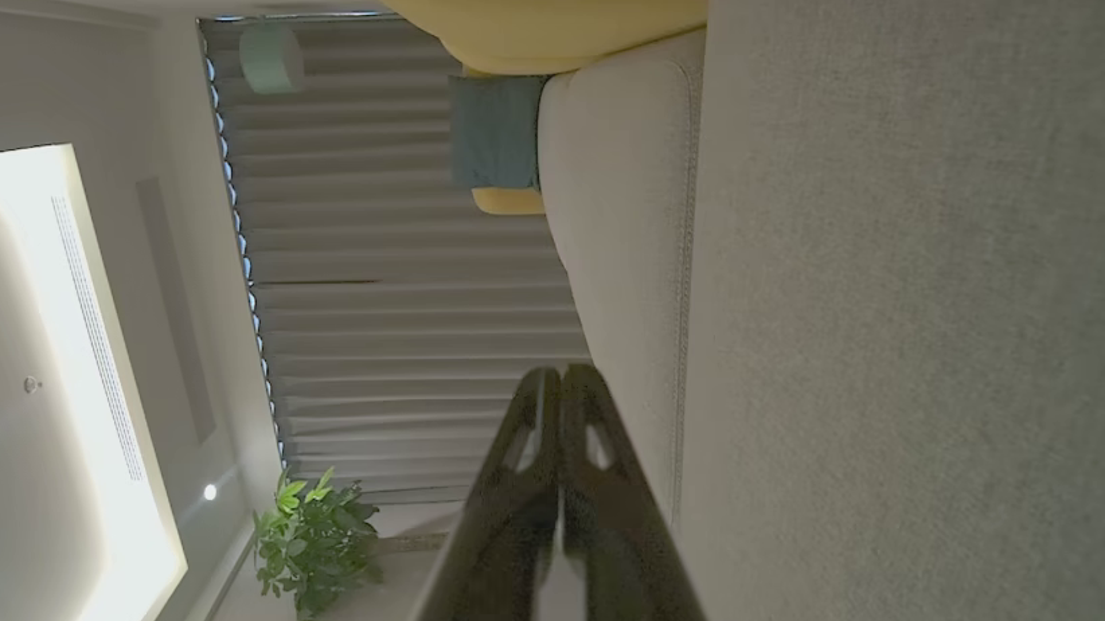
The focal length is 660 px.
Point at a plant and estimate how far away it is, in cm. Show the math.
Position in the image: (313, 545)
Edges: (262, 587), (364, 503)
Size in pixels = √((364 − 262)² + (587 − 503)²) = 132 px
Real size ≈ 71.8 cm
Depth = focal length × real size / size in pixels = 660 × 71.8 / 132 = 359.0 cm
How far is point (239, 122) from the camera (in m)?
3.59
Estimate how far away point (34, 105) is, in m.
2.59
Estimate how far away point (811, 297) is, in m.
0.24
